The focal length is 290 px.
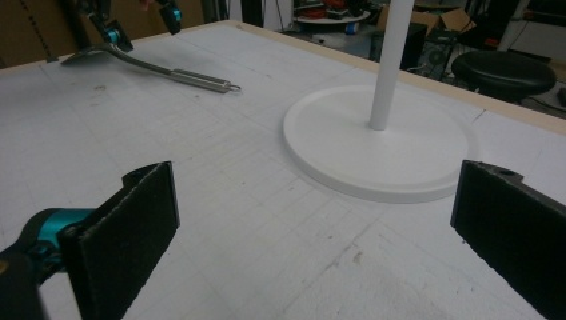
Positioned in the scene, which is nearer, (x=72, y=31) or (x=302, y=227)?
(x=302, y=227)

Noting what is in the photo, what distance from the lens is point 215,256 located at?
0.687 ft

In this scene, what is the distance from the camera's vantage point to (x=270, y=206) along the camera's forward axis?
24.7cm

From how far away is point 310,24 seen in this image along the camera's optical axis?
2.908 m

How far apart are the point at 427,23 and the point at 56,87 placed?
7.366 ft

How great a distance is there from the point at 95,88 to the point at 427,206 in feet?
1.533

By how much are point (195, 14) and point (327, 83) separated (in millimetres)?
1882

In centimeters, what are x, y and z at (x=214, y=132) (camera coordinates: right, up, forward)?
(-7.9, 3.1, 33.5)

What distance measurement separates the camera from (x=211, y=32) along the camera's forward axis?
645 mm

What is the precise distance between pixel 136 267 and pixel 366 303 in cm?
15.8

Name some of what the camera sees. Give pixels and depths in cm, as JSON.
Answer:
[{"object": "ladle", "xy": [160, 71], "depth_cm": 45.1}]

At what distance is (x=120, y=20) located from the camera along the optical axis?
1668 mm

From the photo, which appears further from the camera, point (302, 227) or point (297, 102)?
point (297, 102)

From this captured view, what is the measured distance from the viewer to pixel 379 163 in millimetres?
272

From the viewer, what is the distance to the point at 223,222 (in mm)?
234

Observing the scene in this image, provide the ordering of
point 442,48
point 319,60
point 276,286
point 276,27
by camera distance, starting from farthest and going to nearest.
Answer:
point 276,27
point 442,48
point 319,60
point 276,286

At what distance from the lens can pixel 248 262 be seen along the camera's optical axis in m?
0.206

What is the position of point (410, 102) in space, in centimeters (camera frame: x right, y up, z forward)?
(16.0, 7.2, 36.3)
